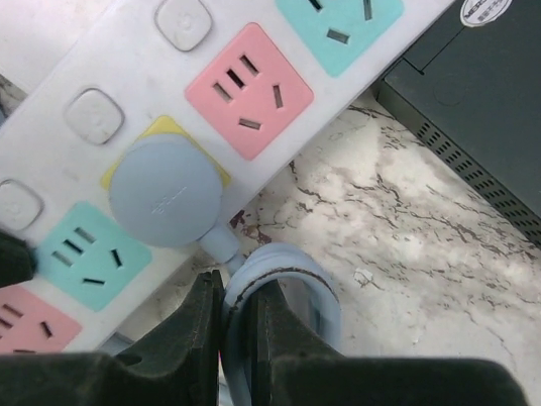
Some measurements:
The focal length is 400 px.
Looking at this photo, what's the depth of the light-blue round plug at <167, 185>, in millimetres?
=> 121 millimetres
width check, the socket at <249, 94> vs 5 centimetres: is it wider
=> No
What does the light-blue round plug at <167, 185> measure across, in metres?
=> 0.033 metres
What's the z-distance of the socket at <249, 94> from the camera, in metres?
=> 0.134 metres
